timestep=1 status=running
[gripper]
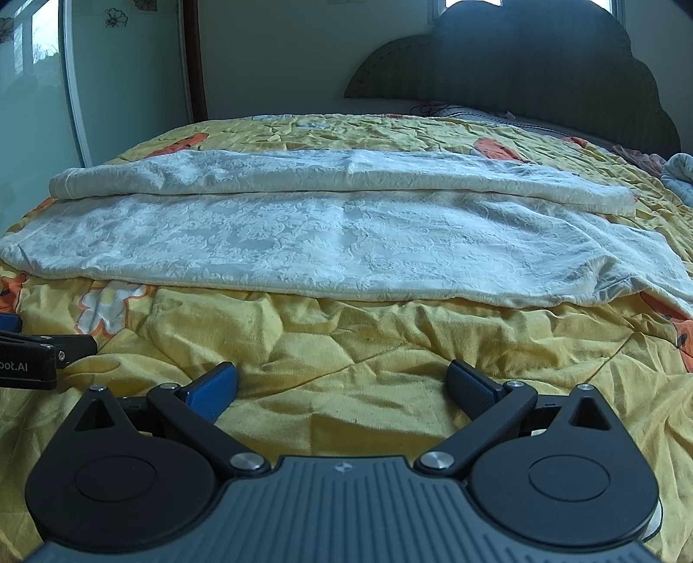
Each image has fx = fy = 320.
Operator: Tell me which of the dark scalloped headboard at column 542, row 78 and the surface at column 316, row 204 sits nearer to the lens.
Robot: The surface at column 316, row 204
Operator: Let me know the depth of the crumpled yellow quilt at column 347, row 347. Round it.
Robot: About 6 in
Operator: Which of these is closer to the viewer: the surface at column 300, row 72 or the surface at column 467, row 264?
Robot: The surface at column 467, row 264
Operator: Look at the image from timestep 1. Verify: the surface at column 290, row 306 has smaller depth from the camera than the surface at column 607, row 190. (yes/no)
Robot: Yes
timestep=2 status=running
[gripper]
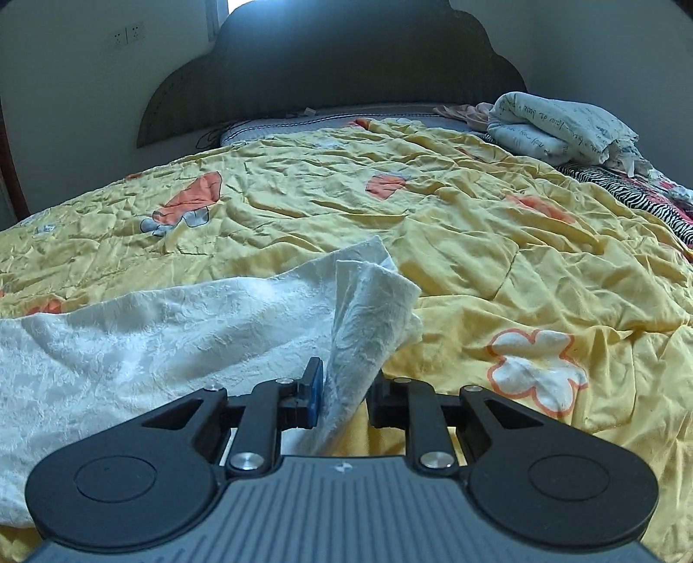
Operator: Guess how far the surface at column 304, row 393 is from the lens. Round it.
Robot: About 4 in
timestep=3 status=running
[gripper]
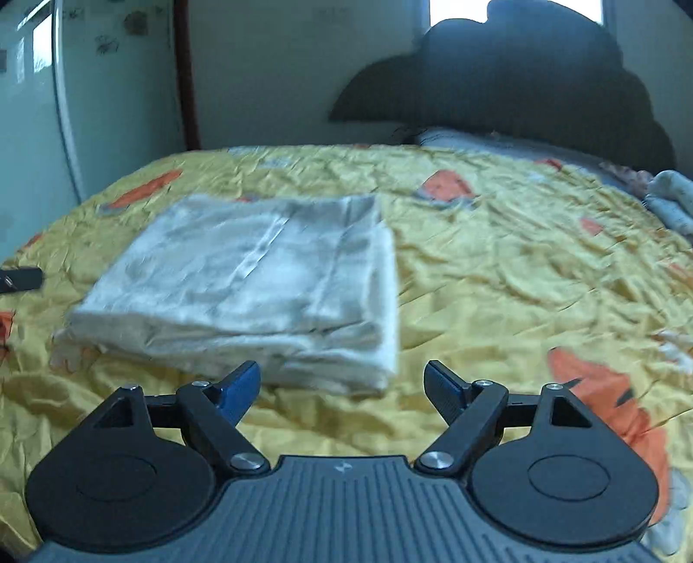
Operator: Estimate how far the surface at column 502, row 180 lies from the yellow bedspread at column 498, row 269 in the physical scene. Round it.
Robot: About 14 in
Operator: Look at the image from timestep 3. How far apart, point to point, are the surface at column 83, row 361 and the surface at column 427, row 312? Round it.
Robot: About 11 in
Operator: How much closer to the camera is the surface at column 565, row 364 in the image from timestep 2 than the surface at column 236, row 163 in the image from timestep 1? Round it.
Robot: 7 in
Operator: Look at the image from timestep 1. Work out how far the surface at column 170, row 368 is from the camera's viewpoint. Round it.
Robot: About 5 in
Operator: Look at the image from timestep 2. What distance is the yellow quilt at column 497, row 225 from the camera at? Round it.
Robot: About 10 in
